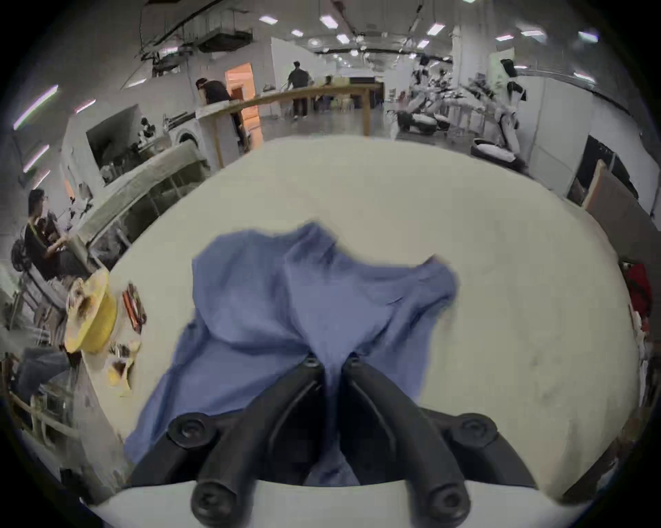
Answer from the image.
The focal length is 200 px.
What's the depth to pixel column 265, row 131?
About 391.0 centimeters.

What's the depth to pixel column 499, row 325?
About 18.0 centimeters.

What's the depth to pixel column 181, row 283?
About 26.6 centimeters.

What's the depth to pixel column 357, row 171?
About 48.2 centimeters.

